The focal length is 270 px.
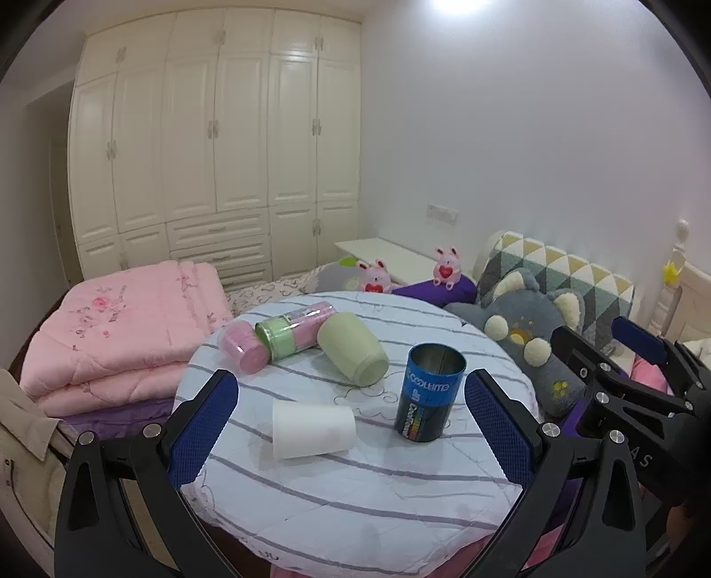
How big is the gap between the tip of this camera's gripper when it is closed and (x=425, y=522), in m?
0.206

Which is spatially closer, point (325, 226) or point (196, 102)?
point (196, 102)

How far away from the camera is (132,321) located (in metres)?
0.767

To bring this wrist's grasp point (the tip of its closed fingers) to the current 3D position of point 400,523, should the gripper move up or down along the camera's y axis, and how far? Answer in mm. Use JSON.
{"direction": "down", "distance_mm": 184}

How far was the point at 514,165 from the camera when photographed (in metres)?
1.021

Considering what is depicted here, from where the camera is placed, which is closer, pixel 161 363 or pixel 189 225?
pixel 161 363

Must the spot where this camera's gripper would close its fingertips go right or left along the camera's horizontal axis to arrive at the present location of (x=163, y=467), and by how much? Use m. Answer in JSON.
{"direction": "left", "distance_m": 0.049}

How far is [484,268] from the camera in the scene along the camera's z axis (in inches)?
42.57

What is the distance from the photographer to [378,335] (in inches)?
19.84

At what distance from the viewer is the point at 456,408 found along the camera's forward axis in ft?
1.097

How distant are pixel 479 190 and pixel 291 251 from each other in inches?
58.33

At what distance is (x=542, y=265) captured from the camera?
86.7 centimetres

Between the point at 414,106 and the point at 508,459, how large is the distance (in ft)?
6.289

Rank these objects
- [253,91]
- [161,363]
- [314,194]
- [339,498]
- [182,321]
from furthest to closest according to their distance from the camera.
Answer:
[314,194]
[253,91]
[182,321]
[161,363]
[339,498]

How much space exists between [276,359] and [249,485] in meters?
0.218

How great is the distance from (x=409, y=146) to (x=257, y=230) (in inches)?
49.66

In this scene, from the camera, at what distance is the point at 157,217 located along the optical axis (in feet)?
5.034

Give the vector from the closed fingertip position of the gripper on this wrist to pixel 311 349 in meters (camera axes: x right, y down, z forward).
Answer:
(-0.064, 0.062, 0.328)

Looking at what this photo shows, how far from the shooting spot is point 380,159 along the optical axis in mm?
1908

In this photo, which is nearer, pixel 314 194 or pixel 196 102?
pixel 196 102

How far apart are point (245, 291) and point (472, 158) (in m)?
1.532

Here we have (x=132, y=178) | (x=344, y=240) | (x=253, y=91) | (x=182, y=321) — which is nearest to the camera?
(x=182, y=321)

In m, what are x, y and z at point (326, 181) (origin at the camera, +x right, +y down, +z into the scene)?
(-0.186, -0.897, 2.086)

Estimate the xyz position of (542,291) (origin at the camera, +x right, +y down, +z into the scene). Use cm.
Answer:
(71.3, -0.6, 83.1)

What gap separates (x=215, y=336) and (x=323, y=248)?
1881 millimetres

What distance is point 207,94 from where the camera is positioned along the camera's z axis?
1.355 meters

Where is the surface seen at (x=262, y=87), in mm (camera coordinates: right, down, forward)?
(-636, -1506, 1526)
